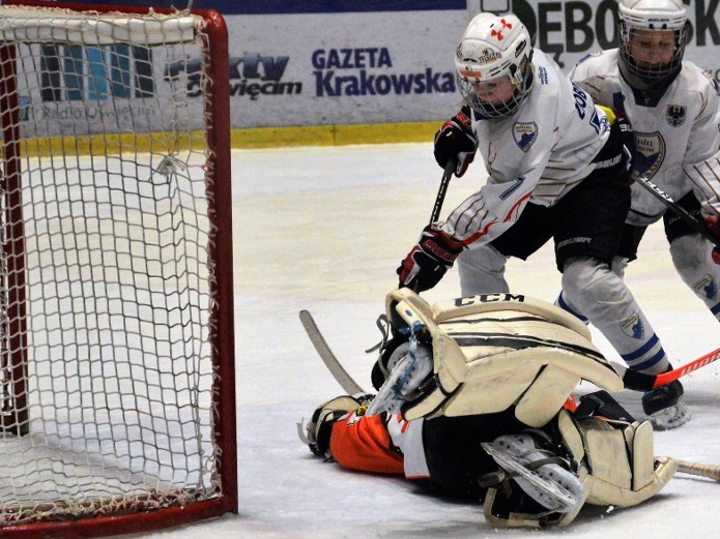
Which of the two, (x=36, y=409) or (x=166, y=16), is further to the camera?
(x=36, y=409)

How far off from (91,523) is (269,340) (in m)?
3.57

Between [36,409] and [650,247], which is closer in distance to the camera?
[36,409]

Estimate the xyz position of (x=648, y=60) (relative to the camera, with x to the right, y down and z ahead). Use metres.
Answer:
(0.72, -0.53, 6.91)

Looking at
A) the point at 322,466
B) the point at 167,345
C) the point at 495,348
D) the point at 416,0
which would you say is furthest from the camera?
the point at 416,0

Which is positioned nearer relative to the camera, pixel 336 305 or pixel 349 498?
pixel 349 498

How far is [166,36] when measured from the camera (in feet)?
15.8

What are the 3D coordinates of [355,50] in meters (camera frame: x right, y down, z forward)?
(-0.03, -1.47, 18.45)

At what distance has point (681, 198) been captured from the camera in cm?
737

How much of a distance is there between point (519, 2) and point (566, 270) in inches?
478

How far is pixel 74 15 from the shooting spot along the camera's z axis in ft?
17.4

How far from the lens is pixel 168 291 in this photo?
9.47 m

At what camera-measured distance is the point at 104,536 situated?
192 inches

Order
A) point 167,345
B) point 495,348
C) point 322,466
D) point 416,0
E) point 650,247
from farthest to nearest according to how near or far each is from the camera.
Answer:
point 416,0, point 650,247, point 167,345, point 322,466, point 495,348

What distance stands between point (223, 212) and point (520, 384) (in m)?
0.62

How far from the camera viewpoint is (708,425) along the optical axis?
651 cm

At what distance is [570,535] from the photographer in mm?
4814

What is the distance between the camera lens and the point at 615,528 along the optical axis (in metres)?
4.89

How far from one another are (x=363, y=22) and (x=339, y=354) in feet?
34.8

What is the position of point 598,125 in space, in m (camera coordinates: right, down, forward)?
(0.57, -0.35, 6.60)

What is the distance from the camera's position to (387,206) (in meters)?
13.4

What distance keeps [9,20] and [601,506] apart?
1449 millimetres

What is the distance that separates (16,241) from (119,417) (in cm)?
48
